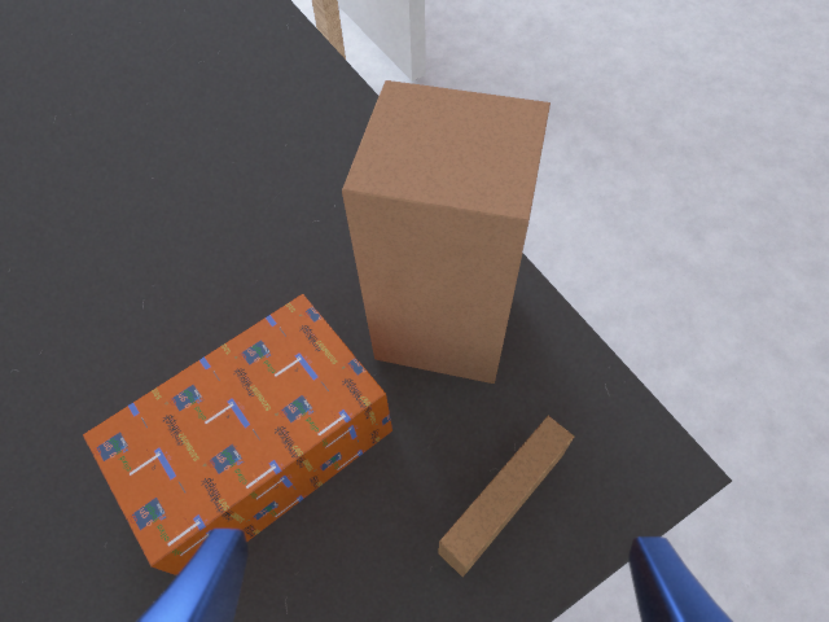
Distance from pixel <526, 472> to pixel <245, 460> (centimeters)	18.2 cm
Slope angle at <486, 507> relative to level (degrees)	0 degrees
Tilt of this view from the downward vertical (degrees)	31 degrees
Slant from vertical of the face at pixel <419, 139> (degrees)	90 degrees
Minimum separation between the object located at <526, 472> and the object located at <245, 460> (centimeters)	8.5 cm
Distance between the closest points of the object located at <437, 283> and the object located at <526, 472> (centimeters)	5.4 cm
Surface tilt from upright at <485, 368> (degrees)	0 degrees
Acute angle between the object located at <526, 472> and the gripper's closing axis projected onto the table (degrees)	48 degrees
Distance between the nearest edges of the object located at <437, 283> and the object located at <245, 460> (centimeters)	2.6 cm
